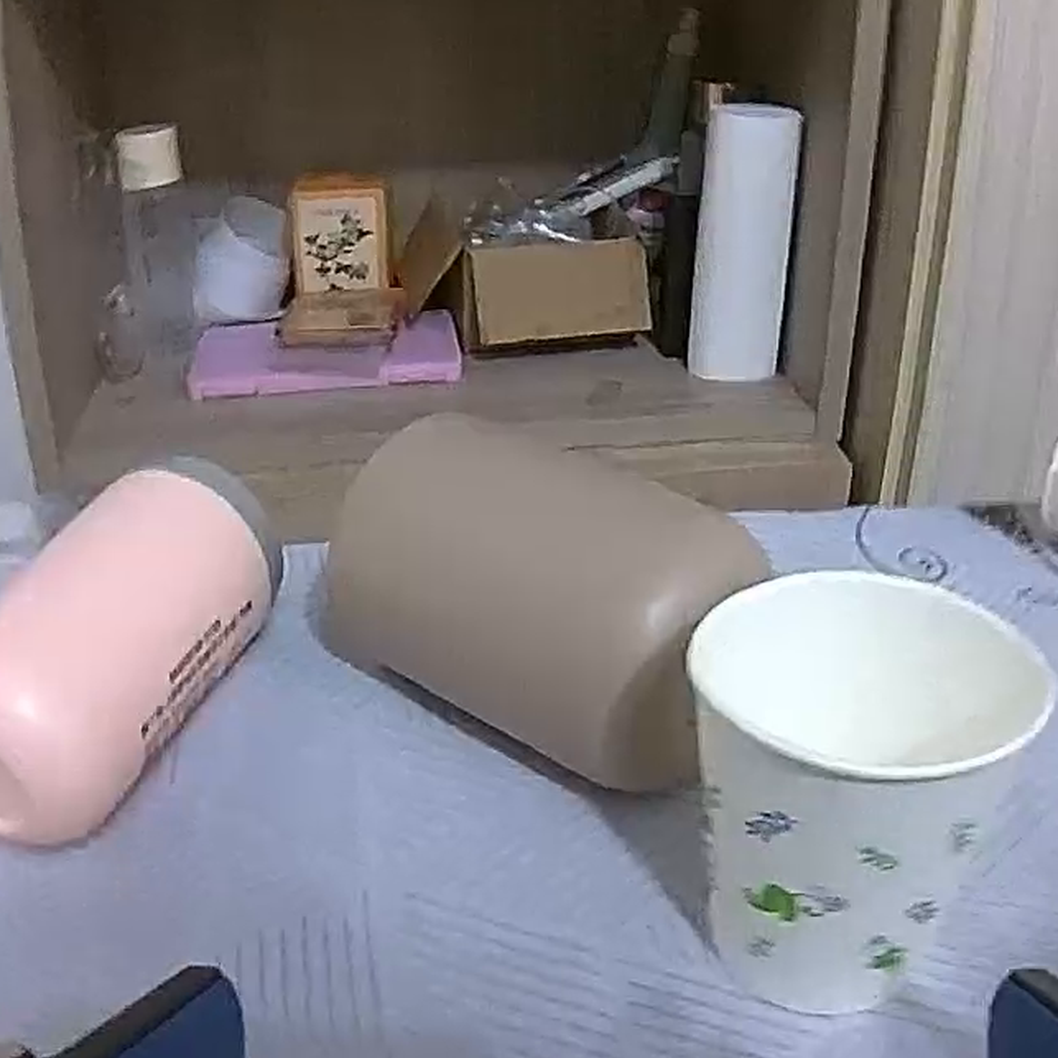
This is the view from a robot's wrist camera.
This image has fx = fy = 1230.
Reading the image from its right edge, does the white paper cup at (866, 714) come later than the taupe matte cup at (527, 581)? -> no
A mislabeled point sits on the white paper cup at (866, 714) although it was supposed to mark the smooth pink cup at (53, 700). Is the mistake an offset to the right or left? -> right
If the taupe matte cup at (527, 581) should be pushed away from the smooth pink cup at (53, 700), do the fingers go on its left or right side in the camera image? -> left
